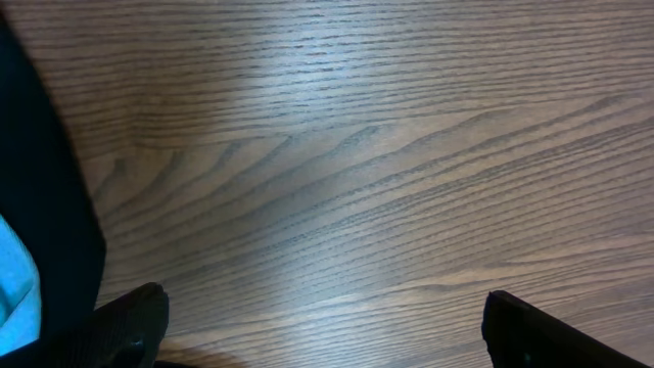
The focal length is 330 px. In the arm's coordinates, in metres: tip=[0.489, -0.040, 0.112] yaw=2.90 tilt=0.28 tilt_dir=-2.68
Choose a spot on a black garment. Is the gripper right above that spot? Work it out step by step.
Black garment: at (46, 211)
Spot straight below the gripper: (286, 188)
Error right in the image ≈ -0.128 m
Error up in the image ≈ -0.004 m
Image right, in the arm's axes = (cos(yaw), sin(yaw)) = (cos(2.90), sin(2.90)) = (-0.971, 0.239)
Image up, in the arm's axes = (-sin(yaw), cos(yaw)) = (-0.239, -0.971)
Move = error right × image right + error up × image up = -0.128 × (-0.971, 0.239) + (-0.004) × (-0.239, -0.971) = (0.125, -0.027) m
New position = tip + move = (0.489, -0.040) + (0.125, -0.027) = (0.614, -0.067) m
Length of the move = √(0.125² + (-0.027)²) = 0.128 m
Lined up (within 0.02 m)? 0.128 ≥ 0.02, so no
